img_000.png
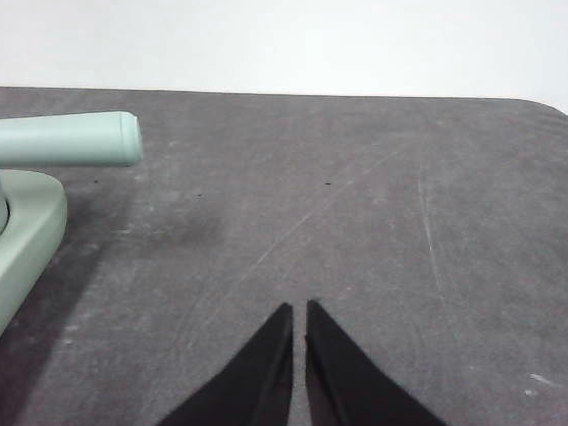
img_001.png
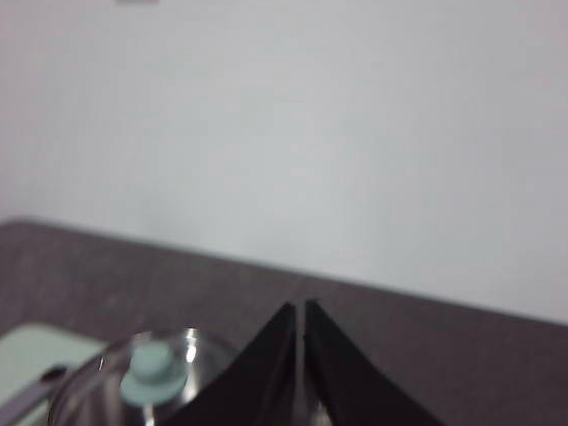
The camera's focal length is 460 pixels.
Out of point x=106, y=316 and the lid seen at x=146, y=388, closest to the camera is the lid seen at x=146, y=388.
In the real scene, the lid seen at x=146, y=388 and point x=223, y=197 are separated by 20.7 inches, point to point.
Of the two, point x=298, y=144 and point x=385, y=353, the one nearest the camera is point x=385, y=353.
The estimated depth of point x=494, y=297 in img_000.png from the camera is 12.9 inches.
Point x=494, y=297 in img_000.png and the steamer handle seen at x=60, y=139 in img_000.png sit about 11.8 inches from each other.
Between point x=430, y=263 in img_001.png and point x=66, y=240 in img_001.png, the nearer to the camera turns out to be point x=430, y=263 in img_001.png.
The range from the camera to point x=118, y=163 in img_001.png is 35.6 inches.
